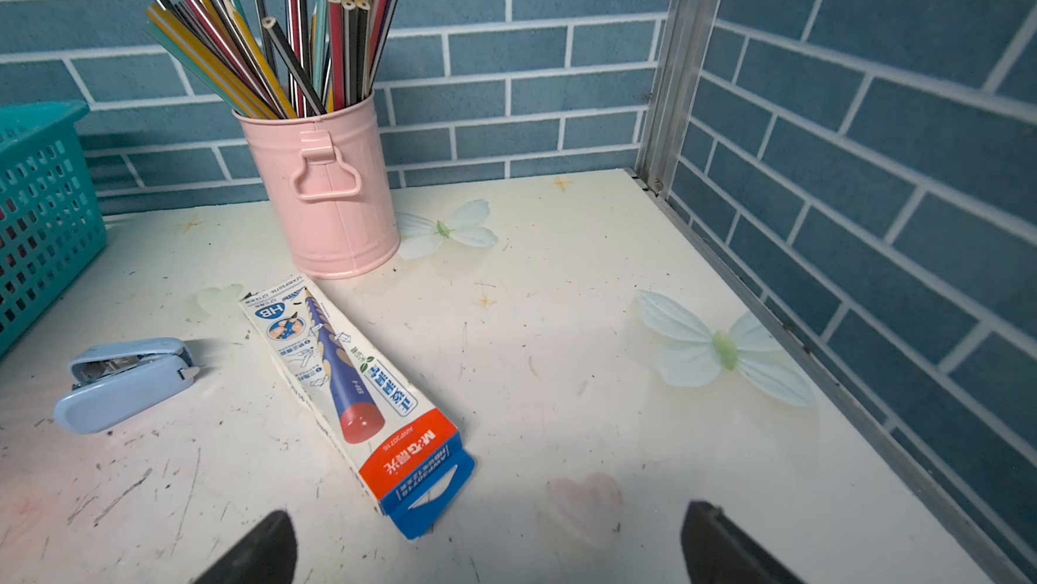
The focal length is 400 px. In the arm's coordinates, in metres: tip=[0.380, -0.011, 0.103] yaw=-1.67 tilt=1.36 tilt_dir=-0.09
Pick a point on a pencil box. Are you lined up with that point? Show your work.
Pencil box: pixel (349, 382)
Spot straight below the gripper: below the picture
Offset right in the picture ≈ -0.078 m
Offset up in the picture ≈ 0.108 m
Picture right, in the arm's axes = (cos(yaw), sin(yaw)) = (cos(-1.67), sin(-1.67)) = (-0.099, -0.995)
Picture up, in the arm's axes = (-sin(yaw), cos(yaw)) = (0.995, -0.099)
Move = offset right · picture right + offset up · picture up = -0.078 · (-0.099, -0.995) + 0.108 · (0.995, -0.099) = (0.115, 0.067) m
New position = tip + move = (0.380, -0.011) + (0.115, 0.067) = (0.495, 0.056) m
Length of the move = √(0.115² + 0.067²) = 0.133 m
Lined up (within 0.02 m)? 0.133 ≥ 0.02, so no
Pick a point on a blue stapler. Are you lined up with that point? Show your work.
Blue stapler: pixel (123, 379)
Spot straight below the gripper: below the picture
Offset right in the picture ≈ -0.201 m
Offset up in the picture ≈ 0.106 m
Picture right, in the arm's axes = (cos(yaw), sin(yaw)) = (cos(-1.67), sin(-1.67)) = (-0.099, -0.995)
Picture up, in the arm's axes = (-sin(yaw), cos(yaw)) = (0.995, -0.099)
Move = offset right · picture right + offset up · picture up = -0.201 · (-0.099, -0.995) + 0.106 · (0.995, -0.099) = (0.125, 0.190) m
New position = tip + move = (0.380, -0.011) + (0.125, 0.190) = (0.505, 0.179) m
Length of the move = √(0.125² + 0.190²) = 0.227 m
Lined up (within 0.02 m)? 0.227 ≥ 0.02, so no
